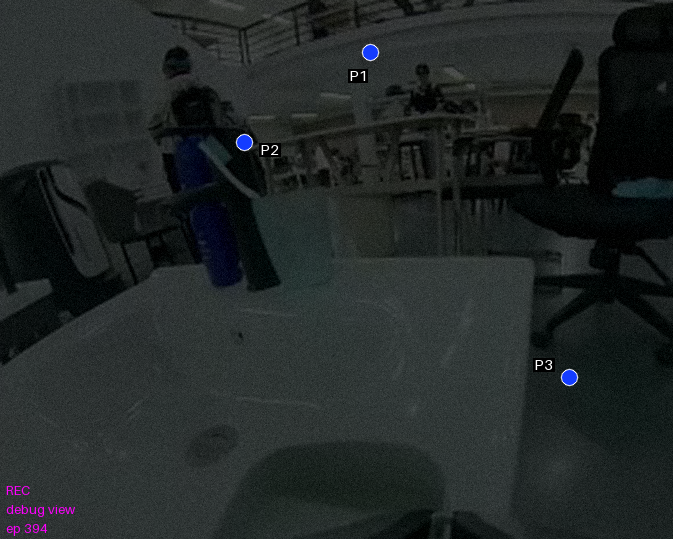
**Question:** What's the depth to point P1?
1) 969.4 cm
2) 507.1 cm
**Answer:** 2) 507.1 cm

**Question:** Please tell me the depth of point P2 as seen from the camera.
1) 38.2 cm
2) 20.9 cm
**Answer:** 1) 38.2 cm

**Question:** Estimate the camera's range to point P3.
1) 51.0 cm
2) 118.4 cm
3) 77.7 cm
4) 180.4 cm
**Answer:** 3) 77.7 cm

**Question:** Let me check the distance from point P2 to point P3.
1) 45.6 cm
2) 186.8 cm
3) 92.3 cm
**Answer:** 3) 92.3 cm

